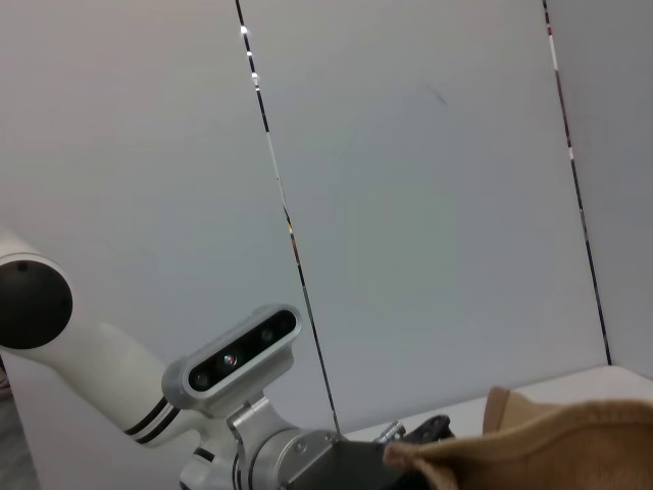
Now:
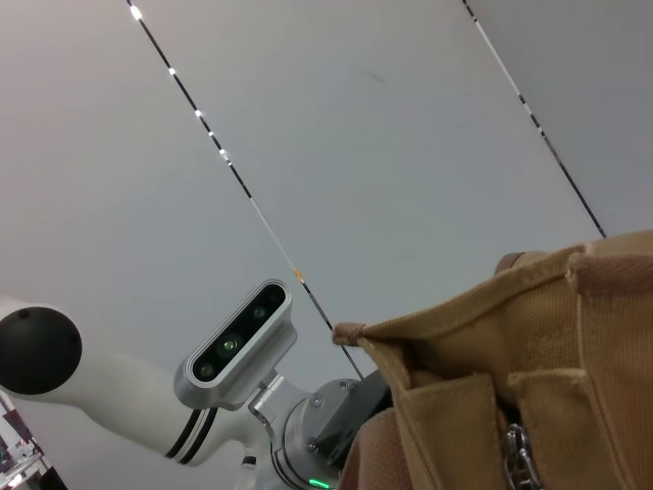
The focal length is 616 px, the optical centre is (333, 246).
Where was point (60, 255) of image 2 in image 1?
[71, 170]
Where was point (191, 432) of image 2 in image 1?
[156, 416]
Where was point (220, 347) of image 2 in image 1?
[220, 359]
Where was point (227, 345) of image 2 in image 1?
[227, 359]
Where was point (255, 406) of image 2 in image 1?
[234, 422]
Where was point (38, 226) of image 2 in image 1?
[58, 133]
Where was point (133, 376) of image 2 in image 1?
[119, 342]
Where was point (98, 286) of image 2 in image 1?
[100, 211]
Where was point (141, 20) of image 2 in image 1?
out of view
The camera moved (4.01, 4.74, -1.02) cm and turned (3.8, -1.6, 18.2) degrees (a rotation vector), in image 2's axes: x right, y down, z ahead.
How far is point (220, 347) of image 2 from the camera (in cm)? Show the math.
Same point in image 1: (220, 359)
Lens distortion: small
Corrected for the turn = (220, 359) rotated by (-3.8, 1.6, -18.2) degrees = (284, 428)
Parallax in y = 428 − 347 = 81 px
Pixels from centre = 428 − 246 = 182 px
Depth = (focal length × move down − pixels from centre × move ahead) ÷ parallax = (616 × 4.74 − 182 × (-1.02)) ÷ 81 = (2919.84 − (-185.64)) ÷ 81 = 3105.48 ÷ 81 = 38.3 cm
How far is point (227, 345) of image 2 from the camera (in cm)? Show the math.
Same point in image 1: (227, 359)
Lens distortion: small
Corrected for the turn = (227, 359) rotated by (-3.8, 1.6, -18.2) degrees = (290, 426)
Parallax in y = 426 − 345 = 81 px
Pixels from centre = 426 − 246 = 180 px
Depth = (focal length × move down − pixels from centre × move ahead) ÷ parallax = (616 × 4.74 − 180 × (-1.02)) ÷ 81 = (2919.84 − (-183.6)) ÷ 81 = 3103.44 ÷ 81 = 38.3 cm
